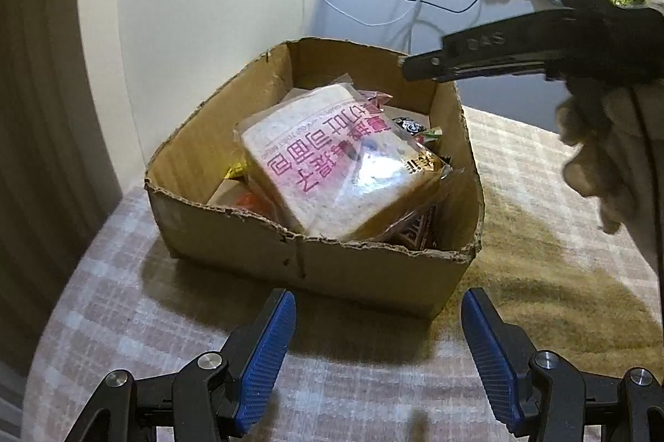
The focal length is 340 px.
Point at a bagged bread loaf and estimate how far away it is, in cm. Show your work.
Position in the image: (343, 174)
Opposite edges: (279, 207), (390, 120)
Apparent size = √((390 − 279)² + (207 − 120)²) = 141 px
True size ≈ 7.9 cm
Distance from the camera = focal length × true size ÷ apparent size = 340 × 7.9 ÷ 141 = 19.0 cm
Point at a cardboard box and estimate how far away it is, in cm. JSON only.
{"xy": [362, 271], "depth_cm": 14.8}
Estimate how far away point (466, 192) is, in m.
0.189
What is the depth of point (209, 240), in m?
0.148
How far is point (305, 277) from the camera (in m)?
0.159
